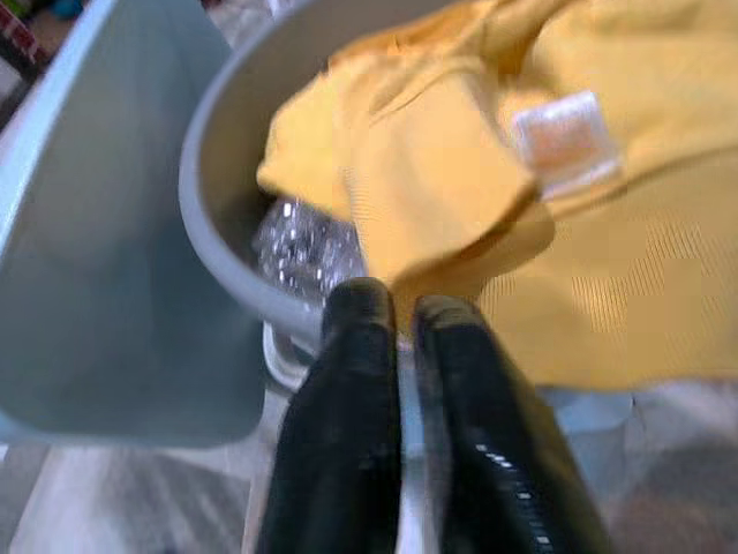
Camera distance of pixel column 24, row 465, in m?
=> 0.928 meters
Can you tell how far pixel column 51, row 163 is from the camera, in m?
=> 0.242 meters
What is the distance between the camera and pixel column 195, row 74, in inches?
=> 15.1 inches
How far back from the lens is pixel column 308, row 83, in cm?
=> 37.9 centimeters
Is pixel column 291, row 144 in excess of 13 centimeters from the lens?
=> yes
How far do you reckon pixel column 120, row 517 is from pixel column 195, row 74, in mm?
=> 812 millimeters
